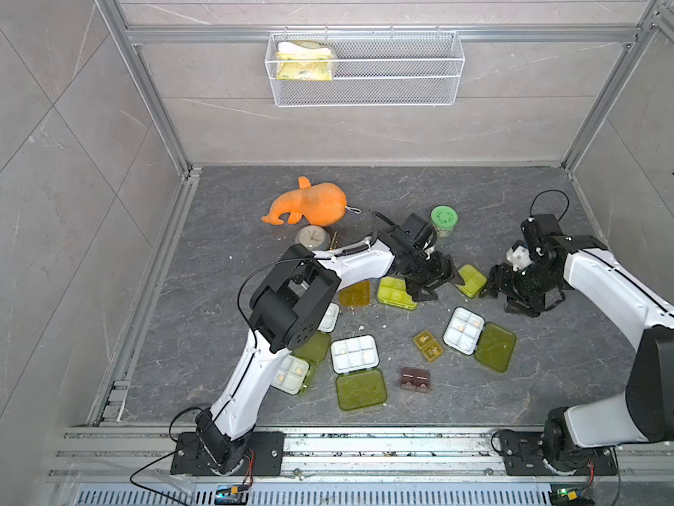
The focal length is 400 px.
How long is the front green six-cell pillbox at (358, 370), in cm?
14.0
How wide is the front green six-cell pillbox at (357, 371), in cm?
9.3
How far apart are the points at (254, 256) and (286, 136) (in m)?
0.364
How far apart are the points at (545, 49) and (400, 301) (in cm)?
70.2
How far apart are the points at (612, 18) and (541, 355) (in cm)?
77.8
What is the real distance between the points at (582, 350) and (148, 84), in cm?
120.2
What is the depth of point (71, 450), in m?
0.771
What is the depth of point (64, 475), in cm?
73.6
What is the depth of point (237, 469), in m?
0.728
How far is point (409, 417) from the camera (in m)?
0.795
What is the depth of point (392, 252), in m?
0.723
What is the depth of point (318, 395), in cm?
82.0
